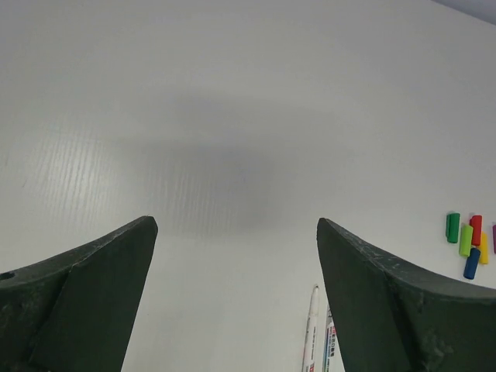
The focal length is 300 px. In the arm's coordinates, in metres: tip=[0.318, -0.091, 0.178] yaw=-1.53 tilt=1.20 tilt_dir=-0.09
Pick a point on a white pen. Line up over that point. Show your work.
White pen: pixel (308, 352)
Going straight down, the gripper lands at: (197, 256)
Error right in the picture ≈ 0.117 m
Error up in the picture ≈ -0.092 m
Picture right, in the arm's axes = (cos(yaw), sin(yaw)) = (cos(-1.53), sin(-1.53)) = (0.041, -0.999)
Picture up, in the arm's axes = (-sin(yaw), cos(yaw)) = (0.999, 0.041)
Move = error right × picture right + error up × picture up = 0.117 × (0.041, -0.999) + (-0.092) × (0.999, 0.041) = (-0.087, -0.121) m
New position = tip + move = (0.318, -0.091) + (-0.087, -0.121) = (0.231, -0.212) m
Length of the move = √((-0.087)² + (-0.121)²) = 0.149 m
Lined up before the move (within 0.02 m)? 0.149 ≥ 0.02, so no
